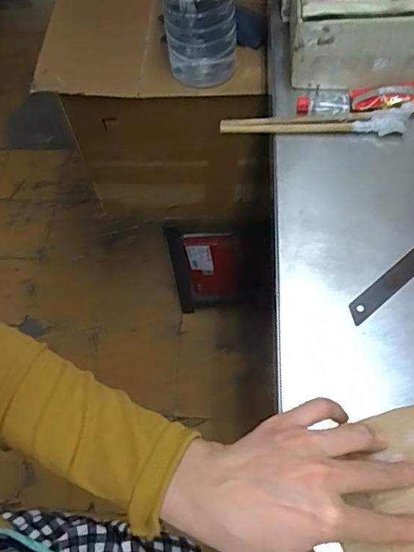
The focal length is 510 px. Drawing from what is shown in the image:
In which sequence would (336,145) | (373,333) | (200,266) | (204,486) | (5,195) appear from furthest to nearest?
(5,195)
(200,266)
(336,145)
(373,333)
(204,486)

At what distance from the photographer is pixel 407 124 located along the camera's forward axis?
20.29 inches

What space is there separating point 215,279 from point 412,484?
2.836 feet

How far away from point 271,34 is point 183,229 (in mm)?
429

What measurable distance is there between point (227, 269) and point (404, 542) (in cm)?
85.6

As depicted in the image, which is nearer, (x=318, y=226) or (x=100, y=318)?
(x=318, y=226)

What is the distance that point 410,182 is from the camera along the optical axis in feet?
1.59

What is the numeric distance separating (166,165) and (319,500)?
61.6 centimetres

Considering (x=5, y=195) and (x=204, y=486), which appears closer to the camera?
(x=204, y=486)

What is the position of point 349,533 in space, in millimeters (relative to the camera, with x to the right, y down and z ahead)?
(79, 142, 294)

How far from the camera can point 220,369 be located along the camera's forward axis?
124.1 cm

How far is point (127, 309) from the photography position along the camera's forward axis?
133.3 cm

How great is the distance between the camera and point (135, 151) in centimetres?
78.3

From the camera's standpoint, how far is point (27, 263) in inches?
56.33

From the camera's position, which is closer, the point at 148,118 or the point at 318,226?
the point at 318,226

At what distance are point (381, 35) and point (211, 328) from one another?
88.1 cm

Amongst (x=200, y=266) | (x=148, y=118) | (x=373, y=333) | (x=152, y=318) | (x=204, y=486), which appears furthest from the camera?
(x=152, y=318)

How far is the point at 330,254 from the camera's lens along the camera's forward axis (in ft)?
1.46

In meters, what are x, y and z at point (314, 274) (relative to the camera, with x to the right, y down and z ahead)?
(0.090, -0.002, 0.435)

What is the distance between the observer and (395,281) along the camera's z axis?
0.43m

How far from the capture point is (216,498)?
11.90 inches

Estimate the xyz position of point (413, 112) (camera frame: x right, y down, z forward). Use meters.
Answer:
(0.204, -0.163, 0.508)

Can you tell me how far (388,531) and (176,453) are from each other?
0.435 feet
